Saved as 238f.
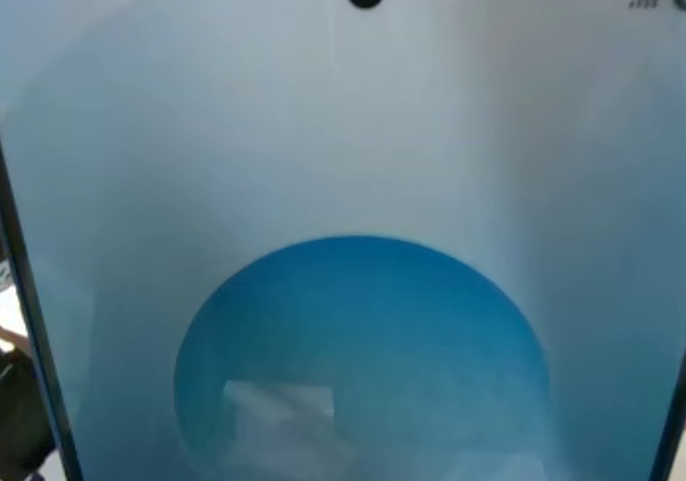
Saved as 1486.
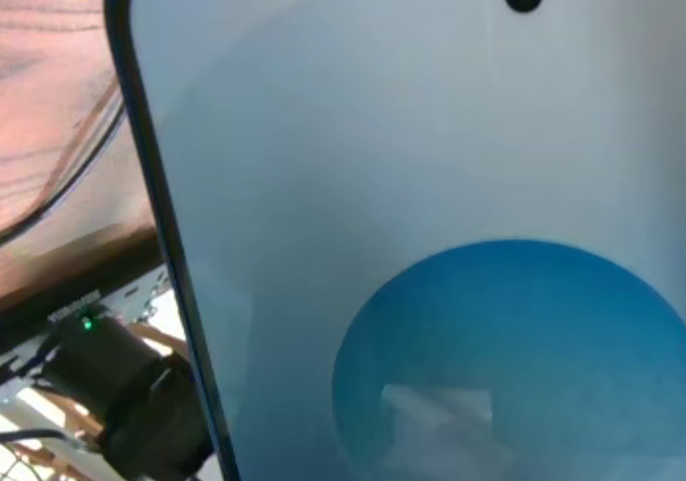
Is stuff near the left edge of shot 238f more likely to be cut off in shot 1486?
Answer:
no
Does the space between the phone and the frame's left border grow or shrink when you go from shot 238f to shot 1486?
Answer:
grow
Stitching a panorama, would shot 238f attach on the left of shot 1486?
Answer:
no
